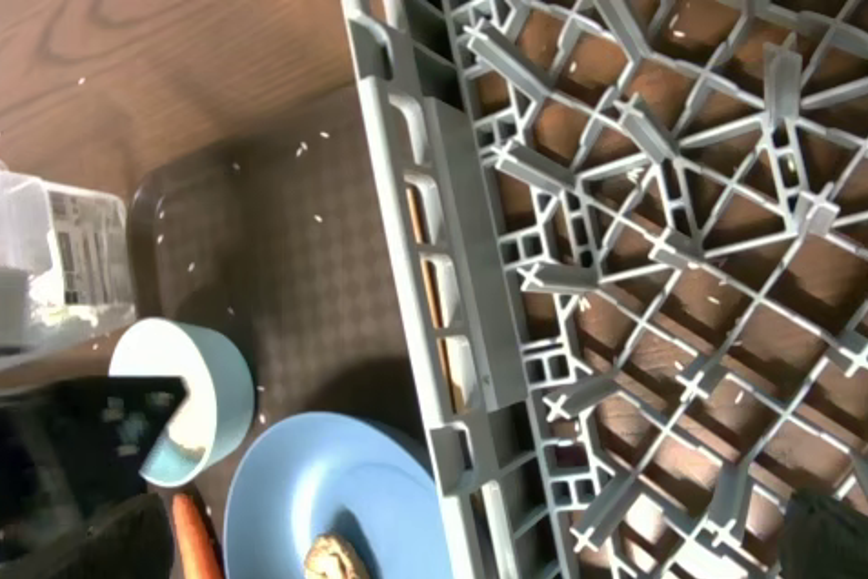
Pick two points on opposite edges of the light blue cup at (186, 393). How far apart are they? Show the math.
True size: about 10.9 cm
Opposite edges: (163, 319), (209, 467)
Size in the image = sqrt((209 - 163)^2 + (467 - 319)^2) = 155 px
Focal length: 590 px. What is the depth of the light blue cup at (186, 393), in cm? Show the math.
Depth = focal length * true size / size in the image = 590 * 10.9 / 155 = 41.5 cm
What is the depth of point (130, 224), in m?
0.49
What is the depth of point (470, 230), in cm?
30.5
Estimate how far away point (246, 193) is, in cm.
43.2
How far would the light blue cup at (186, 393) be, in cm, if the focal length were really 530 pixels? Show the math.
Depth = focal length * true size / size in the image = 530 * 10.9 / 155 = 37.3 cm
